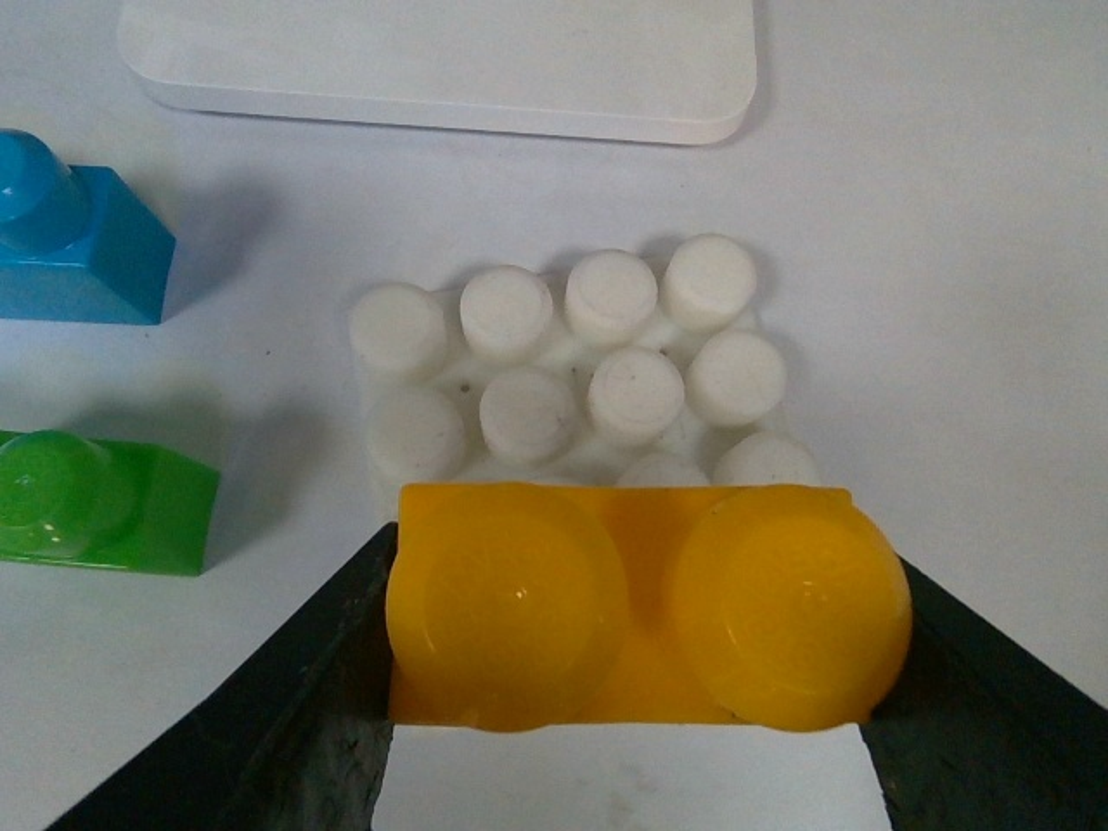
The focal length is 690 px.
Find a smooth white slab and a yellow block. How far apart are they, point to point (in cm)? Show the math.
Smooth white slab: pixel (452, 71), depth ≈ 23.5 cm
Yellow block: pixel (644, 603), depth ≈ 8.4 cm
Difference in the image plane ≈ 15.0 cm
Depth difference = 23.5 − 8.4 = 15.1 cm
Straight-line distance = √(difference in the image plane² + depth difference²) = √(15.0² + 15.1²) = 21.3 cm
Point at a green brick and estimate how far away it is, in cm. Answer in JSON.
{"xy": [96, 502], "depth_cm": 15.1}
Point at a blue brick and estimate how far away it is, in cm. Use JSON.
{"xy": [70, 234], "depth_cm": 17.8}
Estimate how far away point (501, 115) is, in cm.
23.8
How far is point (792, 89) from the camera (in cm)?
27.2
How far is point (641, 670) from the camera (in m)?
0.084
